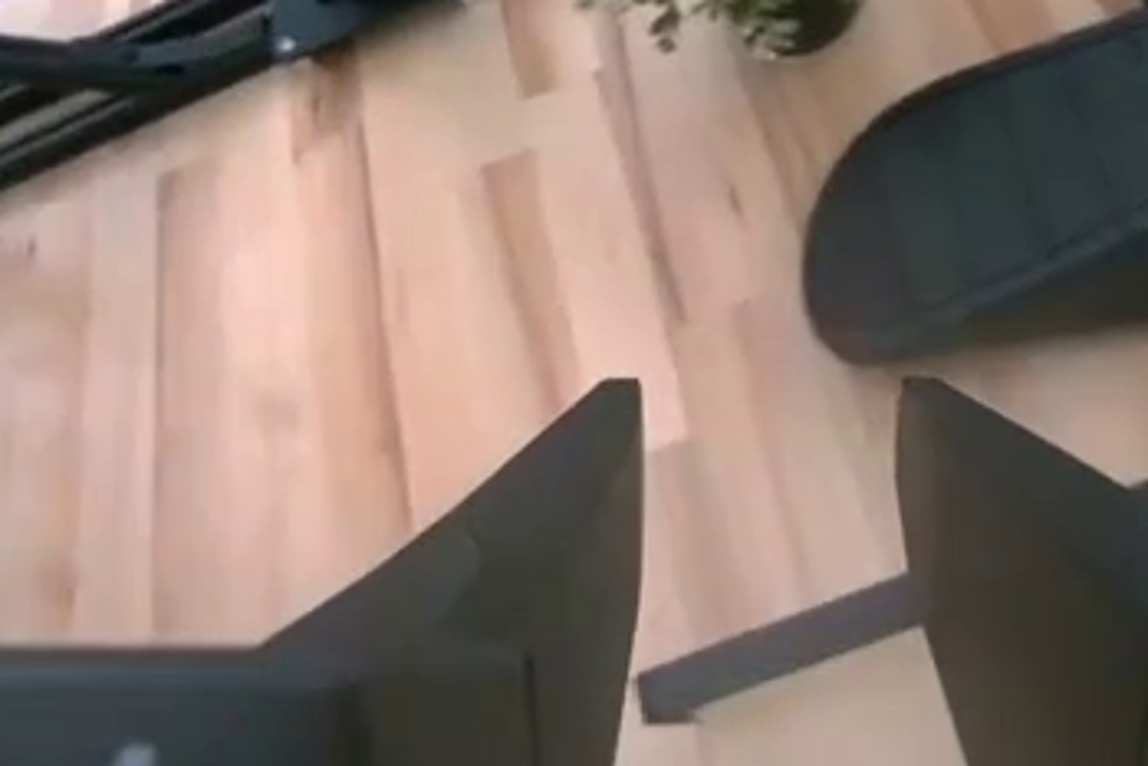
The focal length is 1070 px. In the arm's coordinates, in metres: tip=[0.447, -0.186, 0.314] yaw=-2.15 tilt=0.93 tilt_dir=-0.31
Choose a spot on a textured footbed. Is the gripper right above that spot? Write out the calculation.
Textured footbed: pixel (1090, 156)
Going straight down, the gripper lands at: (1017, 716)
Error right in the image ≈ 0.057 m
Error up in the image ≈ 0.183 m
Image right, in the arm's axes = (cos(yaw), sin(yaw)) = (cos(-2.15), sin(-2.15)) = (-0.547, -0.837)
Image up, in the arm's axes = (-sin(yaw), cos(yaw)) = (0.837, -0.547)
Move = error right × image right + error up × image up = 0.057 × (-0.547, -0.837) + 0.183 × (0.837, -0.547) = (0.122, -0.148) m
Target = tip + move = (0.447, -0.186) + (0.122, -0.148) = (0.569, -0.334) m
Length of the move = √(0.122² + (-0.148)²) = 0.192 m
Lined up (within 0.02 m)? 0.192 ≥ 0.02, so no
